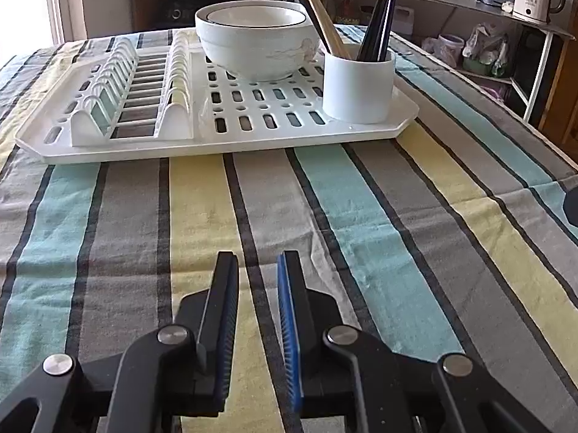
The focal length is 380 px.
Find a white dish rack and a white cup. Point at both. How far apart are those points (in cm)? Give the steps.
White dish rack: at (128, 103), depth ≈ 38.4 cm
White cup: at (355, 89), depth ≈ 32.5 cm
Difference in the image plane ≈ 22.8 cm
Depth difference = 38.4 - 32.5 = 5.9 cm
Straight-line distance = sqrt(difference in the image plane^2 + depth difference^2) = sqrt(22.8^2 + 5.9^2) = 23.6 cm
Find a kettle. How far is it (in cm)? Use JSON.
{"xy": [532, 1], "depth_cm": 101.3}
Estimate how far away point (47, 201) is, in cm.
25.5
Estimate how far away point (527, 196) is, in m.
0.274
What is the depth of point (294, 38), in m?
0.377
